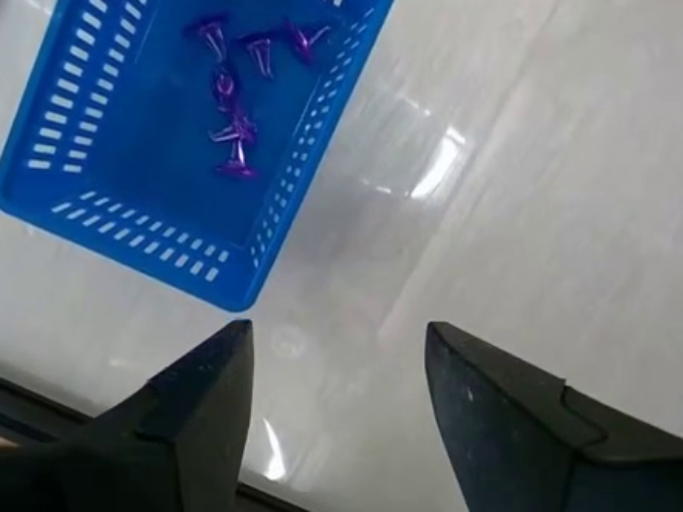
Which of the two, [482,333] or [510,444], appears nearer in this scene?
[510,444]

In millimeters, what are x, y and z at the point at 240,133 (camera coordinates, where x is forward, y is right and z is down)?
(238, -49, -59)

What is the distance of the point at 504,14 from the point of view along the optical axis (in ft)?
0.811

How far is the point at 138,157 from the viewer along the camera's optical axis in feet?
0.773

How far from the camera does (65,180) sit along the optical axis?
217mm

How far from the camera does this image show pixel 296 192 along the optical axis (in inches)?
7.67

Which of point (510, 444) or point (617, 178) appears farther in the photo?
point (617, 178)

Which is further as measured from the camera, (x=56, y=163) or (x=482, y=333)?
(x=482, y=333)

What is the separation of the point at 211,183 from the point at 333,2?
10.1cm

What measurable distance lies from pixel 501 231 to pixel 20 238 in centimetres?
24.7

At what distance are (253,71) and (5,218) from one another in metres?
0.147

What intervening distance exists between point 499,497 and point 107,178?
221 mm

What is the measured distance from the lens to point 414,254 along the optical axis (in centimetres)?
26.3

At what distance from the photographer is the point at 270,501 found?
0.272 meters

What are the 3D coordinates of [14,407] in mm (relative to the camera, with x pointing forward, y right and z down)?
(243, -169, 78)

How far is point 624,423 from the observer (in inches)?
2.65

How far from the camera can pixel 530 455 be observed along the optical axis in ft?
0.229

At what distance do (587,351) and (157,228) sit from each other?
233 mm

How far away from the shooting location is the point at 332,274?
10.27 inches

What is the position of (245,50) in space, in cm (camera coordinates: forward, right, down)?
(23.3, -4.6, -9.7)

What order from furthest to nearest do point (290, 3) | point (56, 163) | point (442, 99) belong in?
point (442, 99) → point (290, 3) → point (56, 163)

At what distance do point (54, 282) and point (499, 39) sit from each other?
0.254 meters

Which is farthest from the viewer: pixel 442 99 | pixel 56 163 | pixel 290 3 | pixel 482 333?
pixel 482 333
